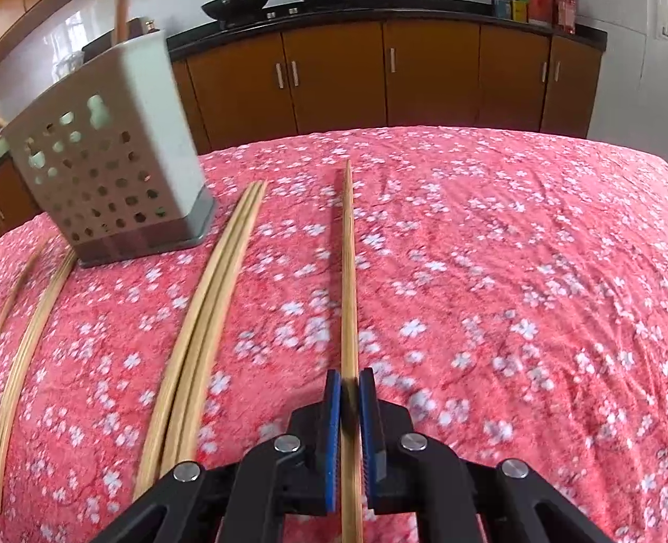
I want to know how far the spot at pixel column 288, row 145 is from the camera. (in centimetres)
30.5 centimetres.
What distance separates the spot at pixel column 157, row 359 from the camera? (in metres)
0.146 metres.
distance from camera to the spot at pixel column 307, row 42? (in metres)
1.004 metres.
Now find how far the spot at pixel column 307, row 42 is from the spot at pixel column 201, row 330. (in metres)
1.235 metres.
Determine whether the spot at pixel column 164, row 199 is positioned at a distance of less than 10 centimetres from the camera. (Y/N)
N.
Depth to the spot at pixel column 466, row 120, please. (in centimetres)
127.2 centimetres.
